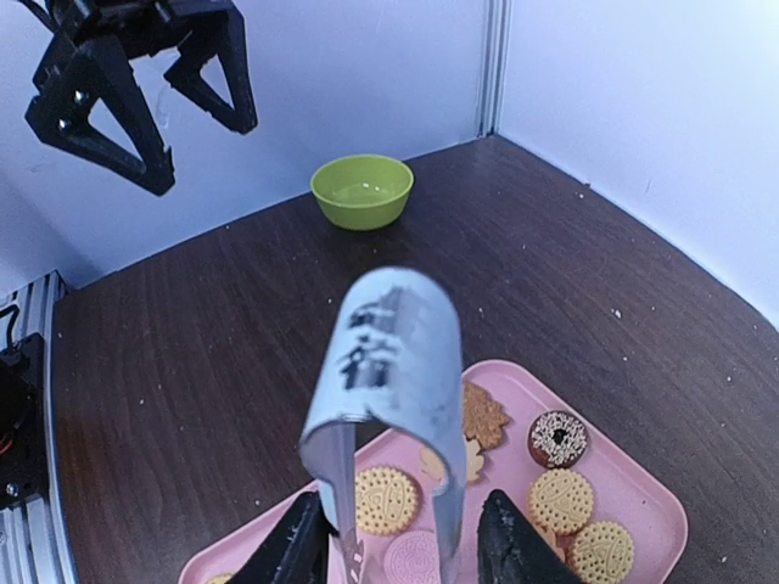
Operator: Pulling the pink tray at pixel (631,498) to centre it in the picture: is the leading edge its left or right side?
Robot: Left
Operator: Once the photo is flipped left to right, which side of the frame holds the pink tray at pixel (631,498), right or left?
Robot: Left
